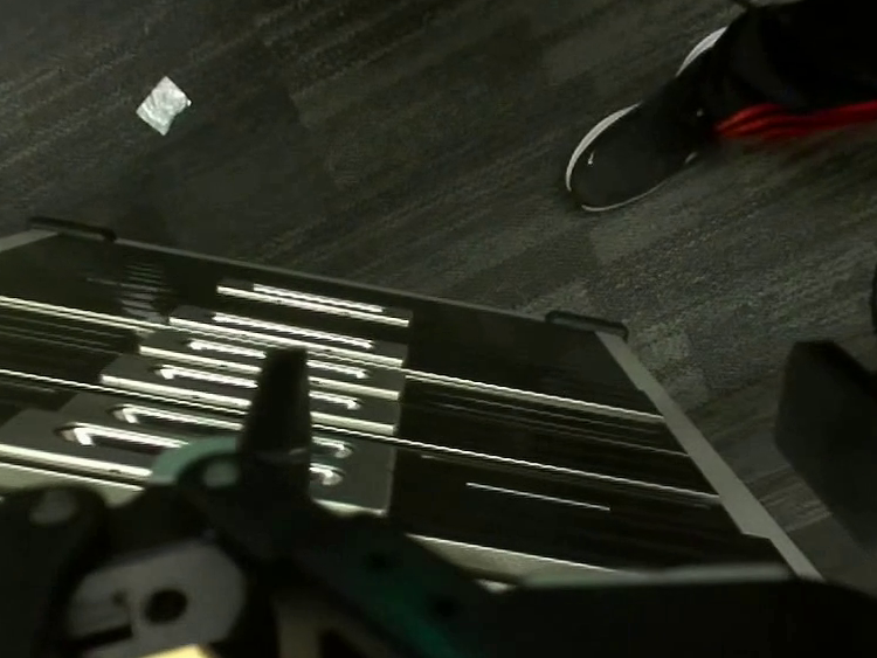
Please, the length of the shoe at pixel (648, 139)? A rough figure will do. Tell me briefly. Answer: Around 19cm, longest side.
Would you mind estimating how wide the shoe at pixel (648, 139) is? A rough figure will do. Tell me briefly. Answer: 12cm or so.
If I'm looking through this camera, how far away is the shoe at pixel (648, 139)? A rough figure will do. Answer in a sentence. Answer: The camera is 118cm from the shoe at pixel (648, 139).
